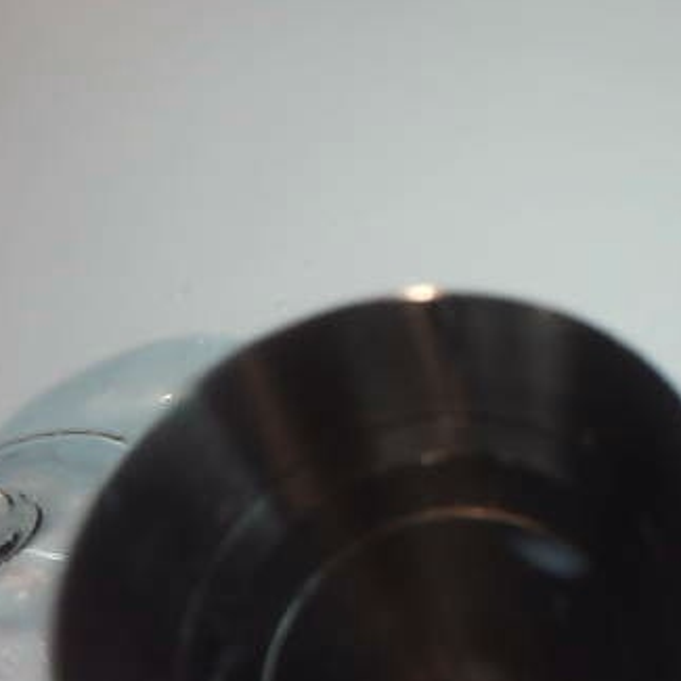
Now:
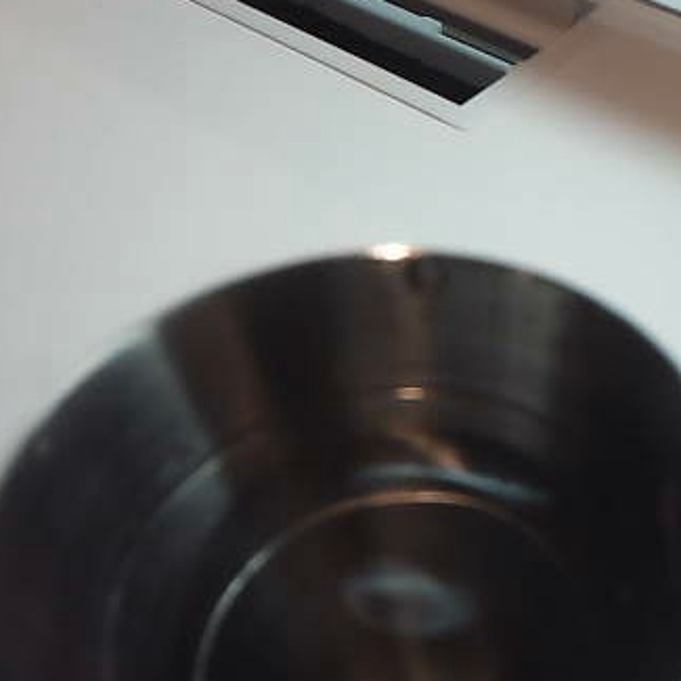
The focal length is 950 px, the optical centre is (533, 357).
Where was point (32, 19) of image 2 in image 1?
out of view
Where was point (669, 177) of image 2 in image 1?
out of view
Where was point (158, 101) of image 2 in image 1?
out of view
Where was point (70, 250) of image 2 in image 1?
[146, 80]
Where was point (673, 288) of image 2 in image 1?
out of view
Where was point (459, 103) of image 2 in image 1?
out of view
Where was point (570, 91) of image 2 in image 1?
out of view
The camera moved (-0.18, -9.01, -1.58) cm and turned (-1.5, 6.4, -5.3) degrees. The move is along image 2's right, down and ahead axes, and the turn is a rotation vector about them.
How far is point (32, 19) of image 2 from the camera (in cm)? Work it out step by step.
Match in image 1: out of view, so can't triangulate
Depth ≈ 47.1 cm
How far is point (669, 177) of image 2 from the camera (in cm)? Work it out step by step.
Match in image 1: out of view, so can't triangulate
Depth ≈ 41.1 cm
